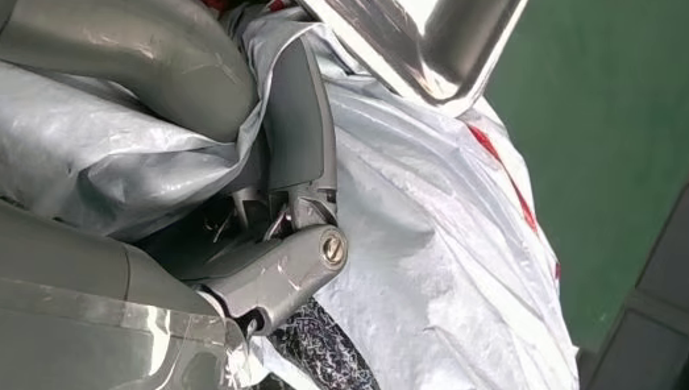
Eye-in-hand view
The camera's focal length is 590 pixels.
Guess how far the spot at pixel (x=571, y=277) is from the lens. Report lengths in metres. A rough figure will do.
about 0.62 metres
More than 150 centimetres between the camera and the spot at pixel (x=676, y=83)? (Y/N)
N
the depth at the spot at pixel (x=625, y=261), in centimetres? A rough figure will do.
about 68 centimetres
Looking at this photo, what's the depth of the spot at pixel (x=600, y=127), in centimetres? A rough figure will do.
about 56 centimetres
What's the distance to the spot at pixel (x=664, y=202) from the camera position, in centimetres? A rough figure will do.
about 69 centimetres
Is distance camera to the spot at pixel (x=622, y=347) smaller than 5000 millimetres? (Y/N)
Y
